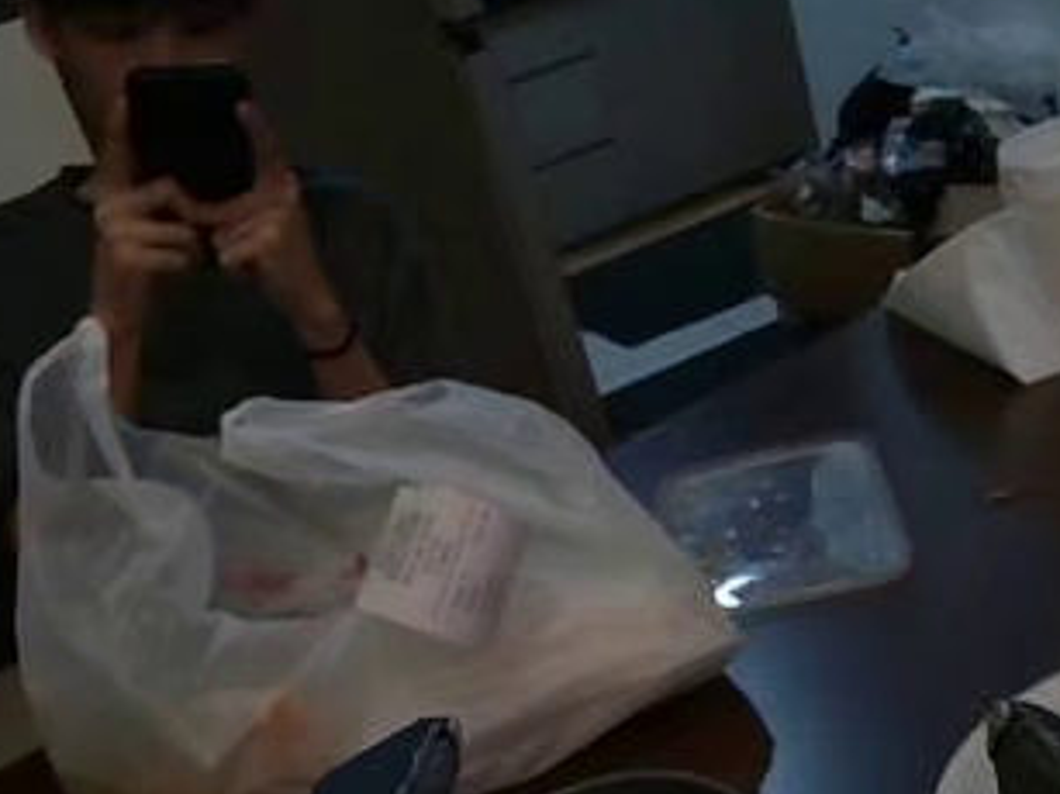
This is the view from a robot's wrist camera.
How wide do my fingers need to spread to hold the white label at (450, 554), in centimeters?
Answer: approx. 5.3 centimeters
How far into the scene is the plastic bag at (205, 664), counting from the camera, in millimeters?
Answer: approx. 511 millimeters
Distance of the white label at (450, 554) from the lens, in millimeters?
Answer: approx. 523 millimeters
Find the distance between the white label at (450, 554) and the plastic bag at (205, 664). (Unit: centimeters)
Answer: approx. 9.7 centimeters
